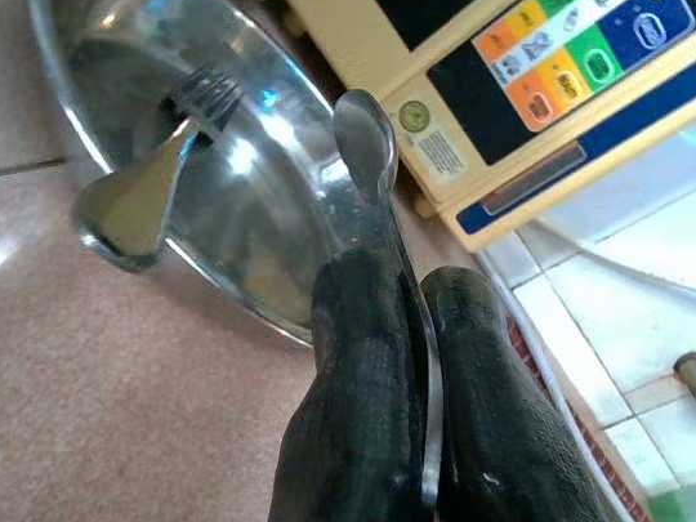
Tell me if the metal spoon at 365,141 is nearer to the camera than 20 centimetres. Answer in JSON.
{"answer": true}
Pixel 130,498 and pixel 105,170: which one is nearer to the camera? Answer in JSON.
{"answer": "pixel 130,498"}
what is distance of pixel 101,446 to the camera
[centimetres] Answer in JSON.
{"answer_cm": 11}
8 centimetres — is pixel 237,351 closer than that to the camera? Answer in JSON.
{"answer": false}
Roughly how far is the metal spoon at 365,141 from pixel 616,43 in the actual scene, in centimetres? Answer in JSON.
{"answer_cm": 24}
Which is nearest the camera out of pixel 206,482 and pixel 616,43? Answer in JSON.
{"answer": "pixel 206,482"}
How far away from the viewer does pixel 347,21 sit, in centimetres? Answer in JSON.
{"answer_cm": 32}
